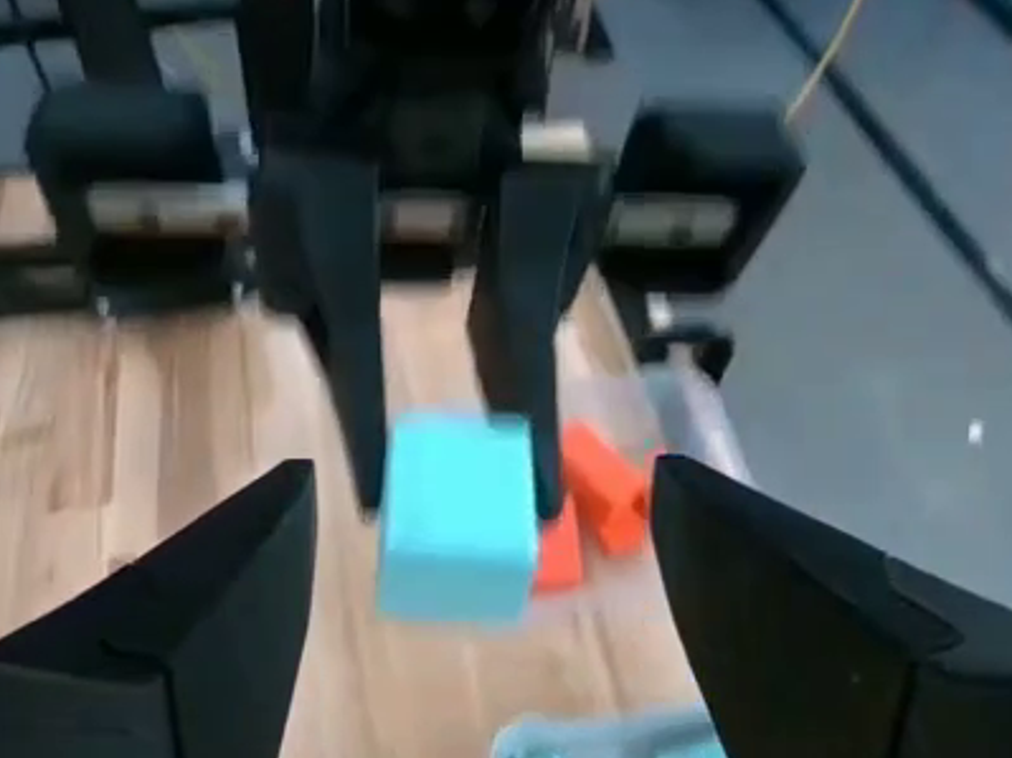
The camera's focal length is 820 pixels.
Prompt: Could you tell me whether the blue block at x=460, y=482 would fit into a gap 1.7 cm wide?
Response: no

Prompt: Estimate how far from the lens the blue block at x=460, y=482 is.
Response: roughly 15.9 cm

